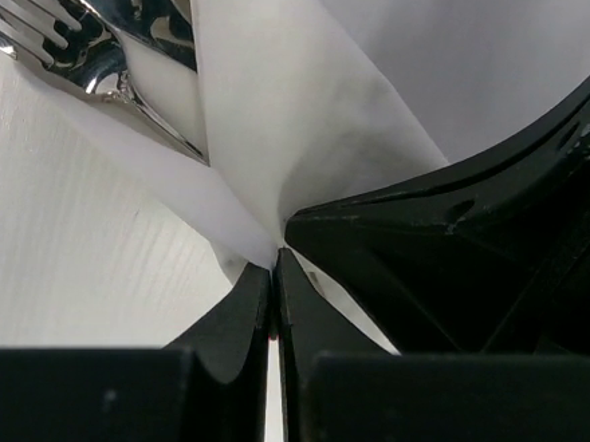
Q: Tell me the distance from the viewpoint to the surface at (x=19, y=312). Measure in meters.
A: 0.198 meters.
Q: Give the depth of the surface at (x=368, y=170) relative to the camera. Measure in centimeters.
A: 19.1 centimeters.
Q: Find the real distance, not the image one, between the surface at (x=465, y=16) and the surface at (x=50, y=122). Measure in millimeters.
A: 153 millimeters.
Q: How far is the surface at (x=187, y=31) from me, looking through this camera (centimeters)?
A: 17.0 centimeters.
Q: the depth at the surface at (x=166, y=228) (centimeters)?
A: 19.7 centimeters.
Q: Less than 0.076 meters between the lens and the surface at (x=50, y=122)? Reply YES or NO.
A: NO.
